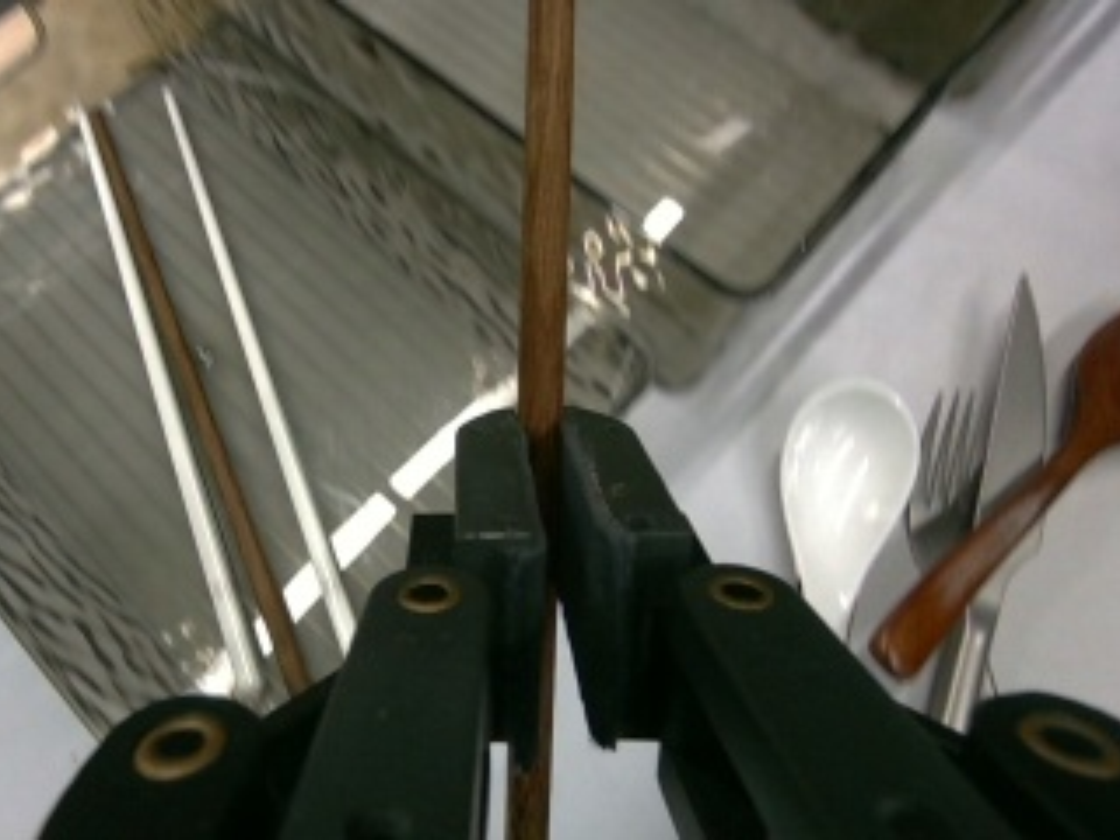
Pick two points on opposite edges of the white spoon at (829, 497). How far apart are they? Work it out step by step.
True size ≈ 4.0 cm
Edges: (781, 480), (899, 524)
Apparent size = √((899 - 781)² + (524 - 480)²) = 126 px
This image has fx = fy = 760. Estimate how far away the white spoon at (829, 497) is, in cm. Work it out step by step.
Depth = focal length · true size / apparent size = 760 · 4.0 / 126 = 24.1 cm
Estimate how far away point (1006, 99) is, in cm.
31.0
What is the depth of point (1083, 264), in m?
0.284
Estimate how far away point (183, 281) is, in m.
0.286
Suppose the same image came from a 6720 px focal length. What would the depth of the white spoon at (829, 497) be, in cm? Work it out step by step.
Depth = focal length · true size / apparent size = 6720 · 4.0 / 126 = 213.3 cm
